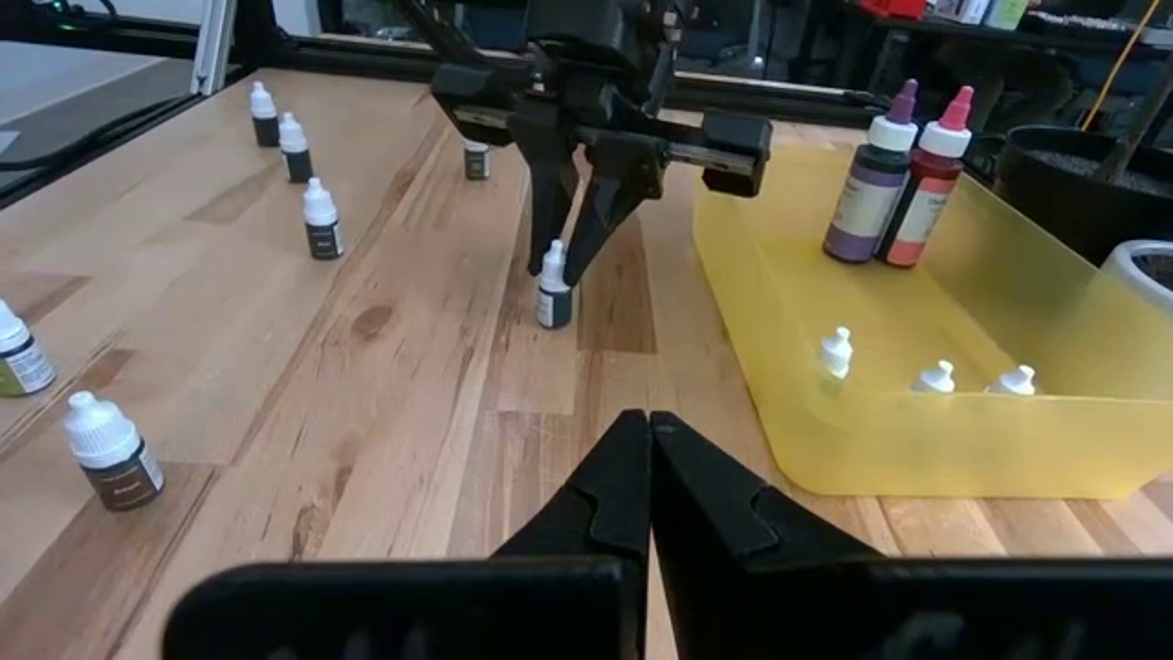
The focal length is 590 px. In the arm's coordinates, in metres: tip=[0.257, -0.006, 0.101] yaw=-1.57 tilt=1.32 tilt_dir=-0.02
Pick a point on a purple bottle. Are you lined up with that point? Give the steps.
Purple bottle: at (877, 175)
Where the gripper would land if lowered vertically: below the picture
Offset right in the picture ≈ 0.186 m
Offset up in the picture ≈ 0.303 m
Picture right, in the arm's axes = (cos(yaw), sin(yaw)) = (cos(-1.57), sin(-1.57)) = (0.001, -1.000)
Picture up, in the arm's axes = (-sin(yaw), cos(yaw)) = (1.000, 0.001)
Move = offset right × picture right + offset up × picture up = 0.186 × (0.001, -1.000) + 0.303 × (1.000, 0.001) = (0.303, -0.186) m
Goal = tip + move = (0.257, -0.006) + (0.303, -0.186) = (0.560, -0.192) m
Distance to move = √(0.303² + (-0.186)²) = 0.356 m
Lined up (within 0.02 m)? 0.356 ≥ 0.02, so no
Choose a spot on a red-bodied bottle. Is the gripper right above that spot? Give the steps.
Red-bodied bottle: at (935, 173)
Where the gripper would land if lowered vertically: below the picture
Offset right in the picture ≈ 0.224 m
Offset up in the picture ≈ 0.302 m
Picture right, in the arm's axes = (cos(yaw), sin(yaw)) = (cos(-1.57), sin(-1.57)) = (0.001, -1.000)
Picture up, in the arm's axes = (-sin(yaw), cos(yaw)) = (1.000, 0.001)
Move = offset right × picture right + offset up × picture up = 0.224 × (0.001, -1.000) + 0.302 × (1.000, 0.001) = (0.302, -0.224) m
Goal = tip + move = (0.257, -0.006) + (0.302, -0.224) = (0.559, -0.230) m
Distance to move = √(0.302² + (-0.224)²) = 0.376 m
Lined up (within 0.02 m)? 0.376 ≥ 0.02, so no
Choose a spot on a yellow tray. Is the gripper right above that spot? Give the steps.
Yellow tray: at (1003, 303)
Where the gripper would land if lowered vertically: below the picture
Offset right in the picture ≈ 0.255 m
Offset up in the picture ≈ 0.229 m
Picture right, in the arm's axes = (cos(yaw), sin(yaw)) = (cos(-1.57), sin(-1.57)) = (0.001, -1.000)
Picture up, in the arm's axes = (-sin(yaw), cos(yaw)) = (1.000, 0.001)
Move = offset right × picture right + offset up × picture up = 0.255 × (0.001, -1.000) + 0.229 × (1.000, 0.001) = (0.229, -0.255) m
Goal = tip + move = (0.257, -0.006) + (0.229, -0.255) = (0.486, -0.261) m
Distance to move = √(0.229² + (-0.255)²) = 0.343 m
Lined up (within 0.02 m)? 0.343 ≥ 0.02, so no
